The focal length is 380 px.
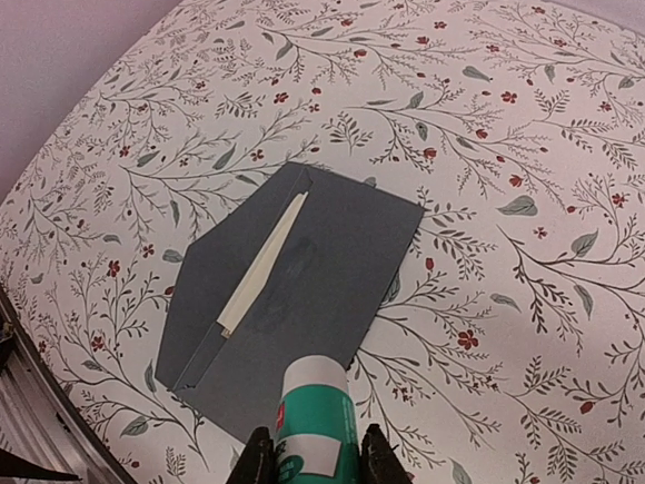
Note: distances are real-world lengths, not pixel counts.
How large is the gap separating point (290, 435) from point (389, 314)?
0.186 meters

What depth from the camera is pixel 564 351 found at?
0.721 ft

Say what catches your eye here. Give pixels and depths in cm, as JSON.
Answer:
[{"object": "letter", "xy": [261, 262], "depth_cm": 29.0}, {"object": "tube", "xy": [314, 424], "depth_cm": 8.8}]

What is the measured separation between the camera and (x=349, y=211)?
29.5 cm

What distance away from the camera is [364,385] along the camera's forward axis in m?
0.245

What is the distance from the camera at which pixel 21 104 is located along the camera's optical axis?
46.9 cm

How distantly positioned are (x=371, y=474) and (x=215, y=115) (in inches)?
15.99

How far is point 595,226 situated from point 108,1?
78.6 centimetres

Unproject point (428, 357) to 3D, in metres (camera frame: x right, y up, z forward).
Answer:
(0.072, -0.078, 0.243)

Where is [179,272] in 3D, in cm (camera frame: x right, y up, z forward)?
(-12.0, -2.5, 30.4)

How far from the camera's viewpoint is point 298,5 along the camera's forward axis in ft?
1.564

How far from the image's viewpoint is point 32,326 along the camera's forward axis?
0.339 meters

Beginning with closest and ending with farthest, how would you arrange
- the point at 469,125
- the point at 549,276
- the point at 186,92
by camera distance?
the point at 549,276 → the point at 469,125 → the point at 186,92

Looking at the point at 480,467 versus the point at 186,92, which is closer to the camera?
the point at 480,467

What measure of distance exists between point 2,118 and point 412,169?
63.6 cm

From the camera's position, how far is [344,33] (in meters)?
0.417

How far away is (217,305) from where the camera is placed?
29.2cm

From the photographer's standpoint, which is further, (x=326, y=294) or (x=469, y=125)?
(x=469, y=125)
